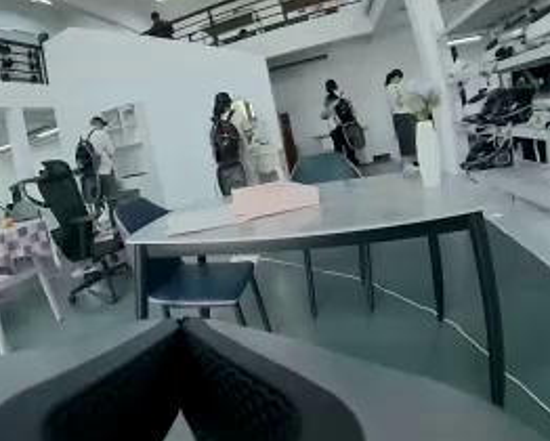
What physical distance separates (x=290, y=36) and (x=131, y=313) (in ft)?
16.78

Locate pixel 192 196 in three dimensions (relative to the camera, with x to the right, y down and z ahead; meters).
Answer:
(-1.252, -0.356, 4.736)

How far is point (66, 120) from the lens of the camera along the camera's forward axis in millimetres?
4596

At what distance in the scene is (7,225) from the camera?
1.60m

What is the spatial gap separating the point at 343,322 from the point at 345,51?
5591 mm

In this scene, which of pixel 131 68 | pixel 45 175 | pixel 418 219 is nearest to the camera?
pixel 418 219

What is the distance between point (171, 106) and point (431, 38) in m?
3.50

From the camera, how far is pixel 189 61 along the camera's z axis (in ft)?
13.57

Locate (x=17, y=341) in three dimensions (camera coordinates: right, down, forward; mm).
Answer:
(-1603, 876, 1610)

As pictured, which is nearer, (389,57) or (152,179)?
(152,179)

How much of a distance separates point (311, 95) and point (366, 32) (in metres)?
1.57

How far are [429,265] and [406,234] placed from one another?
1464 mm

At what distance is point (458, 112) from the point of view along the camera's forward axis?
293.1 cm

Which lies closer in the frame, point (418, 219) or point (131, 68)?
point (418, 219)

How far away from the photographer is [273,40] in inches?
202.11

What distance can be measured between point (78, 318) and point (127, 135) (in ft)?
11.07

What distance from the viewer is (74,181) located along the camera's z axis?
91.38 inches

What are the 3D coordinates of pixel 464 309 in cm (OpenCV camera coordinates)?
(94.8, 45.2, 155.6)

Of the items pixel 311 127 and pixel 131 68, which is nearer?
pixel 131 68

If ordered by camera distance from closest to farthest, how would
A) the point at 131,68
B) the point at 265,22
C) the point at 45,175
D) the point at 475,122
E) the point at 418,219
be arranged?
the point at 418,219
the point at 45,175
the point at 475,122
the point at 131,68
the point at 265,22

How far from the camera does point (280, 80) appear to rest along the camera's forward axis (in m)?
5.98

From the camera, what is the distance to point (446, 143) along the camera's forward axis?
3075mm

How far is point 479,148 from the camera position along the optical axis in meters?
2.76
